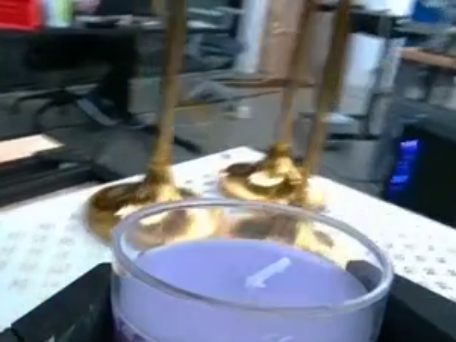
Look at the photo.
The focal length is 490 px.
* **distance the surface at x=389, y=275 to the surface at x=270, y=313 (m):** 0.026
* **distance the surface at x=256, y=178 to the surface at x=221, y=80 (m):** 4.444
* **distance the surface at x=85, y=226 to the surface at x=364, y=185 (m):** 3.032
* **the surface at x=85, y=226 camera range (m):** 0.228
* **the surface at x=256, y=178 distance to camera (m):** 0.277
* **camera-to-surface at x=364, y=185 distance (m):** 3.119
* **nearer the camera, the surface at x=270, y=313 or the surface at x=15, y=32:** surface at x=270, y=313
